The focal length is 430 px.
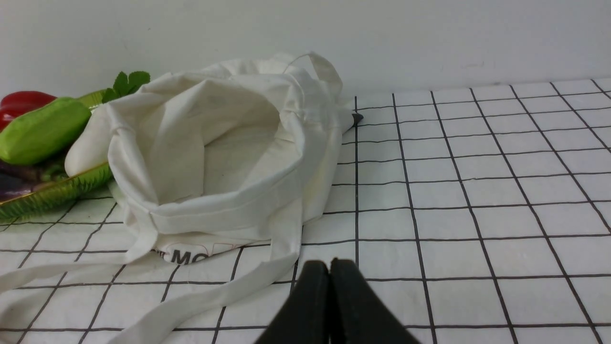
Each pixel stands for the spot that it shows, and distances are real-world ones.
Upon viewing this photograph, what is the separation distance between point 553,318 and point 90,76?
23.98 inches

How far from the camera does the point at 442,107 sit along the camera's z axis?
20.60 inches

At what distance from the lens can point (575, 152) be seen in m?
0.432

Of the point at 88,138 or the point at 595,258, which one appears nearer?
the point at 595,258

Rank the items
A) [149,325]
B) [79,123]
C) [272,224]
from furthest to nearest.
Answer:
[79,123], [272,224], [149,325]

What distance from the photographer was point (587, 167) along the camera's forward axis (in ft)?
1.348

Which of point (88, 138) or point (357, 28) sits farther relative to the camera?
point (357, 28)

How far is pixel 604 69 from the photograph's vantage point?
0.550m

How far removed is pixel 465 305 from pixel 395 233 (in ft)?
0.269

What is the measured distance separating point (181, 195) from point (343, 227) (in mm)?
148

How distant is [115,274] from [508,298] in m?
0.293

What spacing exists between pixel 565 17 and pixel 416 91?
0.613 feet

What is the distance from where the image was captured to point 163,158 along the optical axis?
38.7cm

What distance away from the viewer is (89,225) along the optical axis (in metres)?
0.391

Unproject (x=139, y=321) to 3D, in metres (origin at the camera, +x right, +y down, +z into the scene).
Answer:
(-0.109, 0.095, 0.286)

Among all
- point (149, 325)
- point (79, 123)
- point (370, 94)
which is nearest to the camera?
point (149, 325)

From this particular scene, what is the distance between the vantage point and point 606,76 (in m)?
0.558

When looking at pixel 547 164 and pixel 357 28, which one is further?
pixel 357 28

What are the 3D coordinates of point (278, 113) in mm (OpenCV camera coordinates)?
(-29, -68, 471)

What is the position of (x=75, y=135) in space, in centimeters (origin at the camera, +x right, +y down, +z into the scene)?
(-23.4, -4.2, 44.5)

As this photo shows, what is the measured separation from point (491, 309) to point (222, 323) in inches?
7.19

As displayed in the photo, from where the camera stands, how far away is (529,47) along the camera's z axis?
53.6 cm

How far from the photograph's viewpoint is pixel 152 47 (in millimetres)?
548
